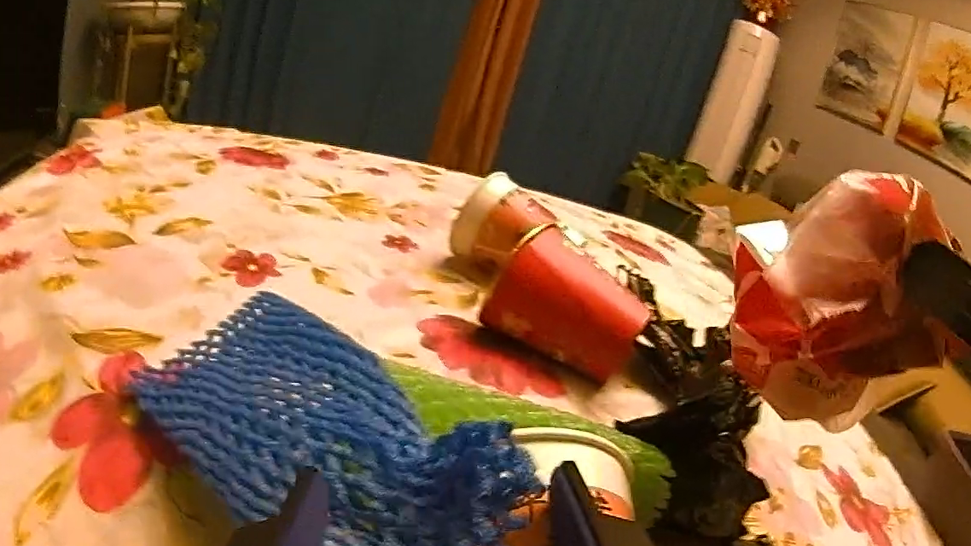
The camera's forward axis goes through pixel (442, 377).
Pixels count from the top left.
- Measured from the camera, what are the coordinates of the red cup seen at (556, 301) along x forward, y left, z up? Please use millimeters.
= [275, -63, 26]
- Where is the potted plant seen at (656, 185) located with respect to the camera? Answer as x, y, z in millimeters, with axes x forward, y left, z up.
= [1247, -577, 438]
